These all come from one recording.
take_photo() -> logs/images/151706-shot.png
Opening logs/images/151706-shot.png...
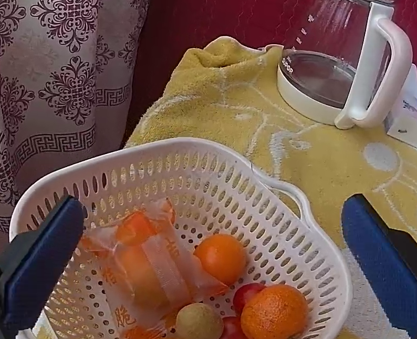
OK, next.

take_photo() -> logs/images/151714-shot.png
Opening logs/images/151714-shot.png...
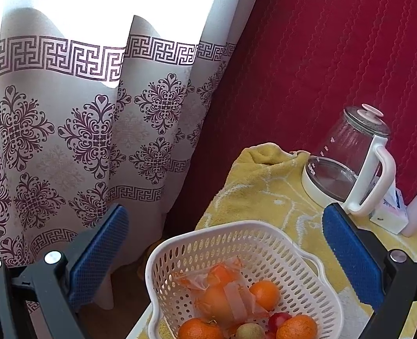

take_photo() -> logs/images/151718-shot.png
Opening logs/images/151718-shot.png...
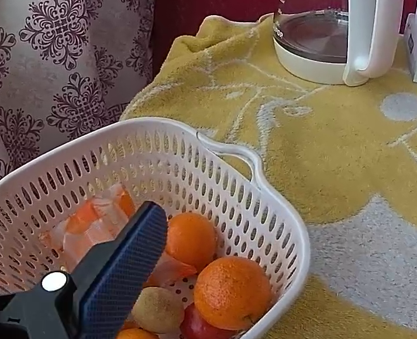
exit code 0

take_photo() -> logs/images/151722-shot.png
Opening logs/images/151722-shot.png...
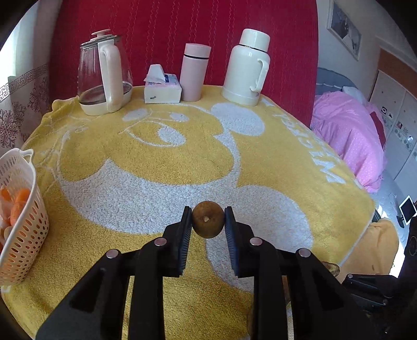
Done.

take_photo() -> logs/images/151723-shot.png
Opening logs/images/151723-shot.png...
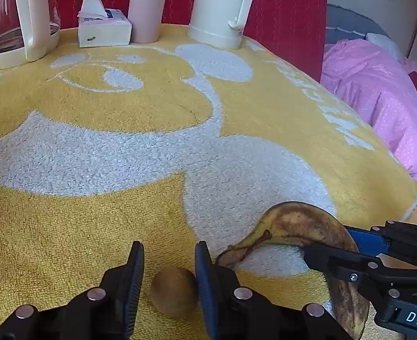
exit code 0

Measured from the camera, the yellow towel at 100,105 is twenty-two centimetres away.
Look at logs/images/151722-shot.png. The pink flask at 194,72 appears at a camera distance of thirty-four centimetres.
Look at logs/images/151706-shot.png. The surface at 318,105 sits forty centimetres from the camera.
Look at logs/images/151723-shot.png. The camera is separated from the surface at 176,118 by twenty-four centimetres.
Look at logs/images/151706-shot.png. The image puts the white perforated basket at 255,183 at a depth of twenty-two centimetres.
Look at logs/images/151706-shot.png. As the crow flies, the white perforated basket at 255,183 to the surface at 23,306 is eighteen centimetres.
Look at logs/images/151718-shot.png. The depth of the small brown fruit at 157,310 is eighteen centimetres.
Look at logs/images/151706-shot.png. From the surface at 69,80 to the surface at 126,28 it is twenty-two centimetres.
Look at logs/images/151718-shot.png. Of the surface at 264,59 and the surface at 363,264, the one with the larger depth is the surface at 264,59.
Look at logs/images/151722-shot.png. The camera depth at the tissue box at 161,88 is thirty-four centimetres.
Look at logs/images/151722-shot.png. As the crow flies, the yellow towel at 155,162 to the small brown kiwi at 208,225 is fifteen centimetres.
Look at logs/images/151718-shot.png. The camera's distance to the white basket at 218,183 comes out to twenty-three centimetres.
